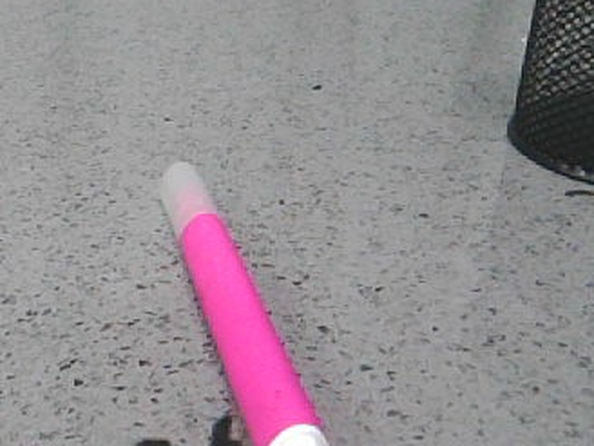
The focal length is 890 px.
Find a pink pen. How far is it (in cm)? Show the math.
Position in the image: (241, 327)
Edges: (211, 338), (269, 316)
Size in pixels = sqrt((269 - 211)^2 + (338 - 316)^2) = 62 px
Actual size ≈ 1.5 cm
Distance = focal length * actual size / size in pixels = 890 * 1.5 / 62 = 21.5 cm
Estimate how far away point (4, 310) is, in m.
0.247
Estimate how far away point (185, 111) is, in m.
0.360
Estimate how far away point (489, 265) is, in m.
0.260
